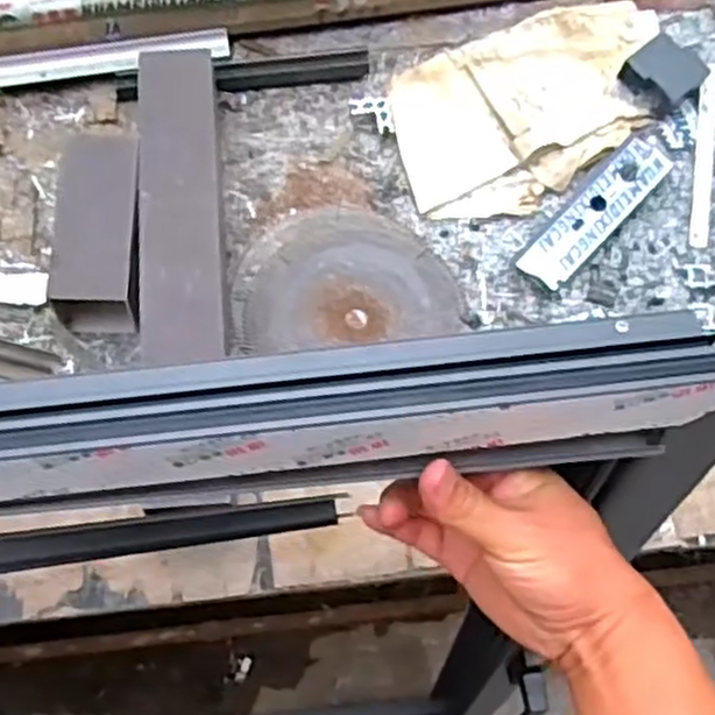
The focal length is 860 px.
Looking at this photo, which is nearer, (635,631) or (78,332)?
(635,631)

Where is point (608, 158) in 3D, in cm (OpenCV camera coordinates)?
(28.2, -22.0, 99.9)

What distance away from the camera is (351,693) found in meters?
1.400

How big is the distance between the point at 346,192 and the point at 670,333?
0.628 meters

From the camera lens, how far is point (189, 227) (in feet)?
2.910

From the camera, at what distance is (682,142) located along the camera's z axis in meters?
1.020

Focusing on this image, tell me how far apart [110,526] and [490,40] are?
78.0cm

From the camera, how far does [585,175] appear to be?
1.006 m

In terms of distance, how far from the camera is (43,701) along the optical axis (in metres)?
1.357

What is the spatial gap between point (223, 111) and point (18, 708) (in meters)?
0.999

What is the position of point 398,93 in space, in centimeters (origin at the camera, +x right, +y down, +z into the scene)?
(4.8, -31.0, 105.9)

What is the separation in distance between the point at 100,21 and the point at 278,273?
0.352 meters

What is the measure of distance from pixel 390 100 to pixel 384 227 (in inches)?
6.48

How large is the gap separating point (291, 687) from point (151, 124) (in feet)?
3.082

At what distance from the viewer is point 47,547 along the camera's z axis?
58.2 cm

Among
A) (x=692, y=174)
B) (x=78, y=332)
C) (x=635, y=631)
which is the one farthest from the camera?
(x=692, y=174)

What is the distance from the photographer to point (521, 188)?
1.012m

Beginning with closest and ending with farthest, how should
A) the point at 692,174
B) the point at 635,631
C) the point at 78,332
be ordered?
the point at 635,631 → the point at 78,332 → the point at 692,174

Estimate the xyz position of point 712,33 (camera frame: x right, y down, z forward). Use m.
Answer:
(0.428, -0.387, 1.090)

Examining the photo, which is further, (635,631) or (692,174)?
(692,174)

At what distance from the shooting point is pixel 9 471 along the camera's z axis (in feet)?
1.328

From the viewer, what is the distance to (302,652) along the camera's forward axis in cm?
141.6

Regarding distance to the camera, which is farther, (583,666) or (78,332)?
(78,332)
